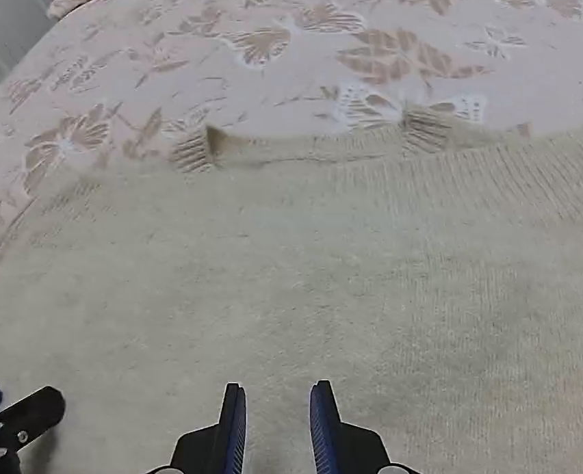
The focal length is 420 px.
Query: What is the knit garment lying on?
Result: A pink floral-patterned cloth.
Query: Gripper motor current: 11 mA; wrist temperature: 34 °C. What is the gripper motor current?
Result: The gripper motor current is 11 mA.
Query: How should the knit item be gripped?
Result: Pinch a fold of the fabric gently and lift slowly so the knit doesn't snag or stretch.
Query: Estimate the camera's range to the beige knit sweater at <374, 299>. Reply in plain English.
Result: About 176 mm from the camera.
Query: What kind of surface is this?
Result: It is a pale pink fabric with a floral and leaf pattern, like a bedspread.
